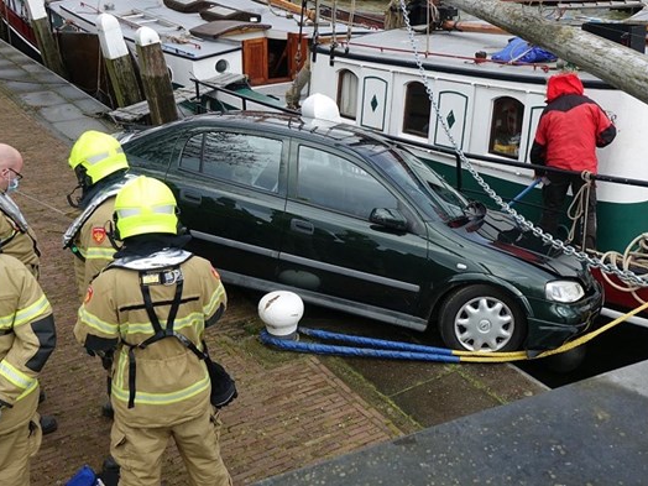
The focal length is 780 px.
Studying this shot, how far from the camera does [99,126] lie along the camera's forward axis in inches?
496

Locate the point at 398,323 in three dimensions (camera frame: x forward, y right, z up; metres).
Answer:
(6.28, 0.61, -0.65)

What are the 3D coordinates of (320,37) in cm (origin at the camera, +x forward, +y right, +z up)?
(1174, -4, 310)

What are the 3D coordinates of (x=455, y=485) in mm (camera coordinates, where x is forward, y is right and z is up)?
(2331, 399, -734)

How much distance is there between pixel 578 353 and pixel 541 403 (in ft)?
13.0

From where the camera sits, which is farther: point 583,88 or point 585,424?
point 583,88

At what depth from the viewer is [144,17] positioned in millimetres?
15421

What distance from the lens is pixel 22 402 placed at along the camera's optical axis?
12.3 feet

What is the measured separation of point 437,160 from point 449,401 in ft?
12.6

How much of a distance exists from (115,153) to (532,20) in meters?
2.91

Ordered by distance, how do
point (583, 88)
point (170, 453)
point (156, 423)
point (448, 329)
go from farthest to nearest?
1. point (583, 88)
2. point (448, 329)
3. point (170, 453)
4. point (156, 423)

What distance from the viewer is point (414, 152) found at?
9.06 meters

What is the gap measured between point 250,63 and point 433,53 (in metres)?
5.47

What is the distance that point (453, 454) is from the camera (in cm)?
246

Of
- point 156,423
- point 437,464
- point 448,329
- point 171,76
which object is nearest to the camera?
point 437,464

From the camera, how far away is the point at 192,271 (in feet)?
11.9

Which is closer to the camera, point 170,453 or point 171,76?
point 170,453

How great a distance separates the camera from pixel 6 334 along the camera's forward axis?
3619 millimetres

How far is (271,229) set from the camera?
6.46 metres

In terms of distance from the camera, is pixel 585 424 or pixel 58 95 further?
pixel 58 95

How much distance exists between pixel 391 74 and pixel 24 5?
47.0 ft

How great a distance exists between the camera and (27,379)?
3.58 meters

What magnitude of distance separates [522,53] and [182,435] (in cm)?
603
